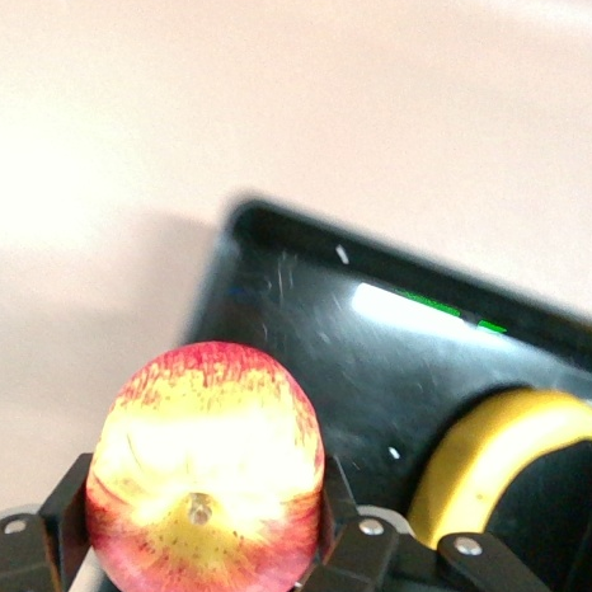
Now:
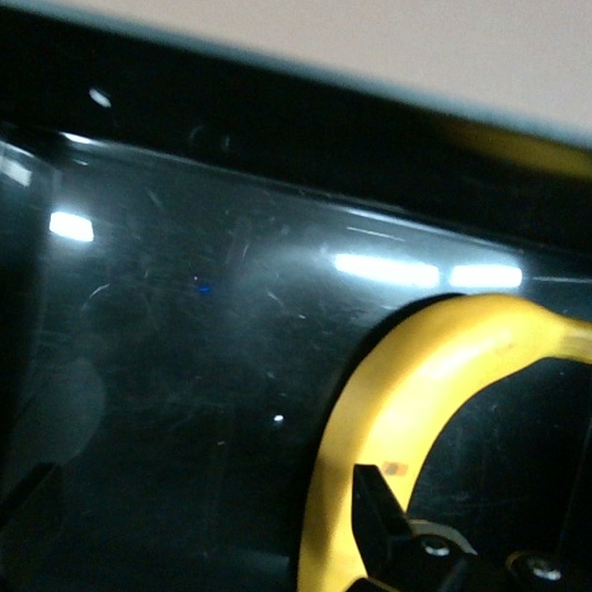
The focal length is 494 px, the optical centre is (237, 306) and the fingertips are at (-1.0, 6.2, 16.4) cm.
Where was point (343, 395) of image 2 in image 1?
[445, 443]
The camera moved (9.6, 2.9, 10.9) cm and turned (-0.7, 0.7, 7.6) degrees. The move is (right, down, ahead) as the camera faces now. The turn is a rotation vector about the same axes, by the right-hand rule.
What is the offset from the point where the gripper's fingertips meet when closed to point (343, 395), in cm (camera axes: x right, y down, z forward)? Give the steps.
Same point in image 1: (445, 443)
Lens distortion: small
With the camera's turn undone = (445, 443) rotated by (0.7, -0.7, -7.6) degrees = (453, 408)
Disparity in x = 453 − 343 = 110 px
Pixels from centre = 453 − 237 = 216 px
Depth = (focal length × move right − pixels from centre × move ahead) ÷ disparity = (494 × 9.6 − 216 × 10.9) ÷ 110 = (4742.4 − 2354.4) ÷ 110 = 2388 ÷ 110 = 21.7 cm
Right of the camera = (x − centre x) × depth ÷ focal length = (343 − 237) × 21.7 ÷ 494 = 4.7 cm
Down from the camera = (y − centre y) × depth ÷ focal length = (395 − 306) × 21.7 ÷ 494 = 3.9 cm
From the fingertips = (right, down, depth) − fingertips = (4.7, 3.9, 21.7) − (-1.0, 6.2, 16.4) = (5.7, -2.3, 5.3) cm
Would closing now pinch that exact spot? no
